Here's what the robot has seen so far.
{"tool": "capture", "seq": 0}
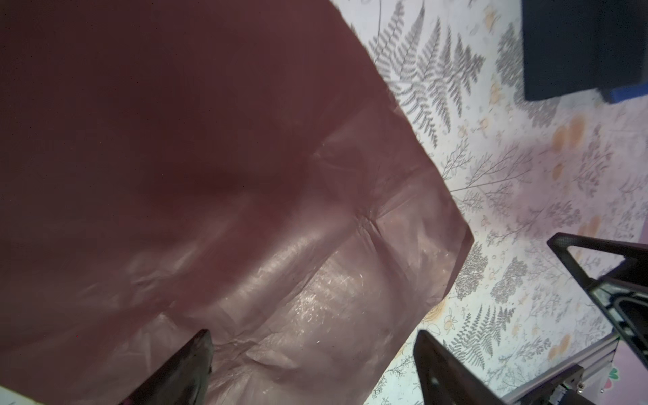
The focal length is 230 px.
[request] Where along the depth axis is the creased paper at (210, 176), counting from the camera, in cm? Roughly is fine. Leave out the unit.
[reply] 14
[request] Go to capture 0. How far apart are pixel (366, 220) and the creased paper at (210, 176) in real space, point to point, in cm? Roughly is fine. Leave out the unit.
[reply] 12
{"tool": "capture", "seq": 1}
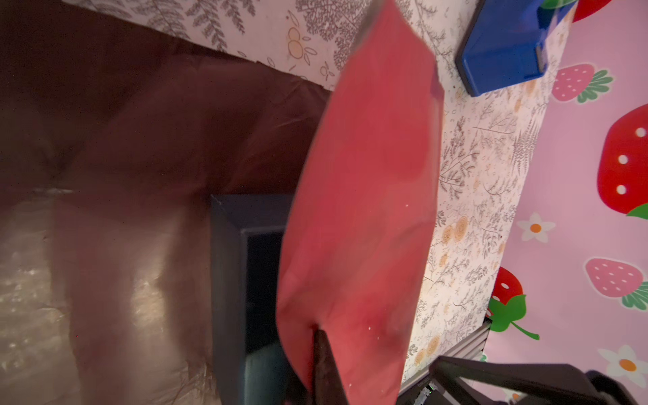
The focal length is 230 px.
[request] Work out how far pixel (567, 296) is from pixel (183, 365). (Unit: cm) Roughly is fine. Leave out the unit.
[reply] 70
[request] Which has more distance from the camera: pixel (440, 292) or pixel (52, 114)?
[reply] pixel (440, 292)
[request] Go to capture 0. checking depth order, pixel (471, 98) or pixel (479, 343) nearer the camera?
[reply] pixel (471, 98)
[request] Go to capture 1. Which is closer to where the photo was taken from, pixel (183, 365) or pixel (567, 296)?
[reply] pixel (183, 365)
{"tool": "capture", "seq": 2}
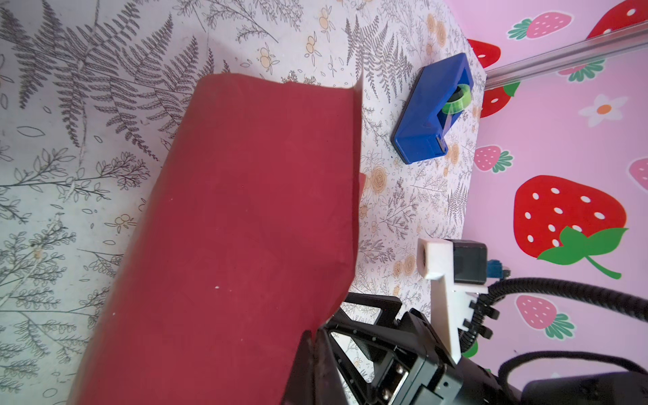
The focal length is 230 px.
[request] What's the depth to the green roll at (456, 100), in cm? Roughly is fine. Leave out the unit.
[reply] 34
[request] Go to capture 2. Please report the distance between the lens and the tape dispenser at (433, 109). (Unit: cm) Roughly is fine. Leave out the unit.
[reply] 33
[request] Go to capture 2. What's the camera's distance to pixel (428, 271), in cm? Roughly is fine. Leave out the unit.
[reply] 19
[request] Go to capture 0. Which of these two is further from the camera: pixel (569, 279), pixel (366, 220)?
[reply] pixel (569, 279)
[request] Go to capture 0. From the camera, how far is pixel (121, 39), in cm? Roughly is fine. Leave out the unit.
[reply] 11
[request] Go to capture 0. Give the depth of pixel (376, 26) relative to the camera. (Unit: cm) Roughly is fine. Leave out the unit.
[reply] 16
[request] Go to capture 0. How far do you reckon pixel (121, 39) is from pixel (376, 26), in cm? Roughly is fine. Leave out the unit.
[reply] 15
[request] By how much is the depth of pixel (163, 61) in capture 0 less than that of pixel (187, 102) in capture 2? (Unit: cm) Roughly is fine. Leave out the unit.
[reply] 7
